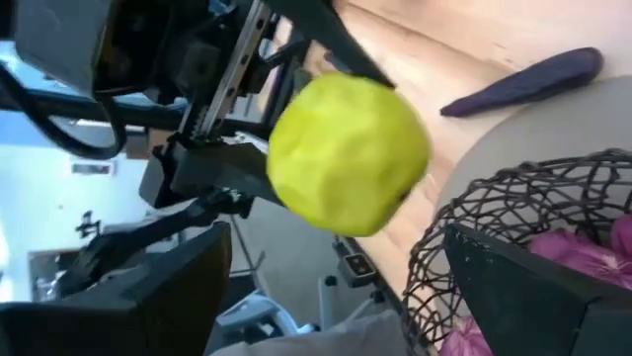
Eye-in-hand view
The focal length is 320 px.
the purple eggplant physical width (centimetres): 3
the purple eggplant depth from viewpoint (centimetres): 30
